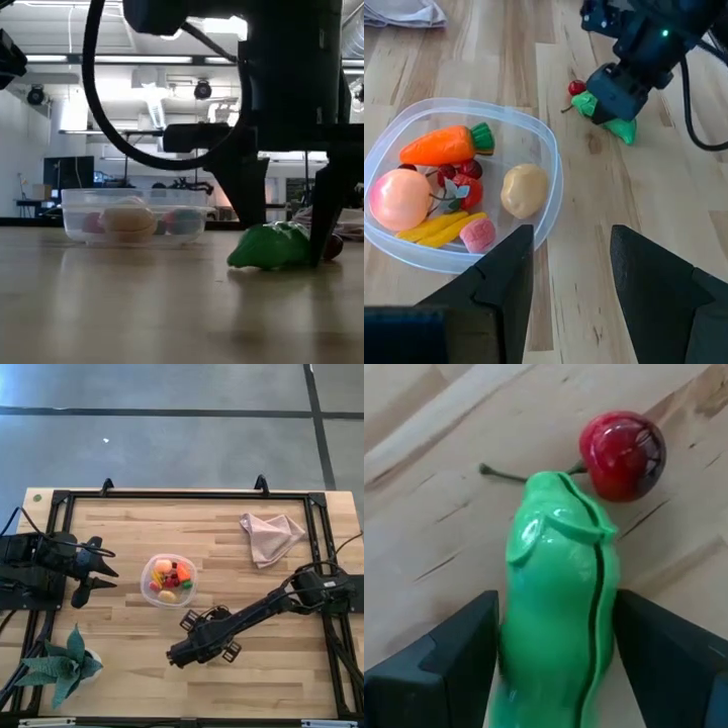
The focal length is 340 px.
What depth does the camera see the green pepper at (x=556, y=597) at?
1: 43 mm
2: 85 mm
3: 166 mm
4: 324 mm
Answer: 2
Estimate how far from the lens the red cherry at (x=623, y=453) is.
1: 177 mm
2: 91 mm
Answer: 2
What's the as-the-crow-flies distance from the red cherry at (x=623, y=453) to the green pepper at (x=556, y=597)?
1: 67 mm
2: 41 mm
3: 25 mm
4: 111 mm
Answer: 2
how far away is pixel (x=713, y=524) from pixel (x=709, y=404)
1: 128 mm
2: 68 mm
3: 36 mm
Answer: 3
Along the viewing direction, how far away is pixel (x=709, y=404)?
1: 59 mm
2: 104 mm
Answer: 2
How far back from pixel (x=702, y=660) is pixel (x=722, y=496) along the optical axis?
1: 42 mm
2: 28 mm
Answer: 1
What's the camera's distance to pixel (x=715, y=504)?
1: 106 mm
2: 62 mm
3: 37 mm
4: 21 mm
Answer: 1
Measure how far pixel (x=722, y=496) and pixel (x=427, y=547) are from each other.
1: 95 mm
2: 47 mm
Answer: 1
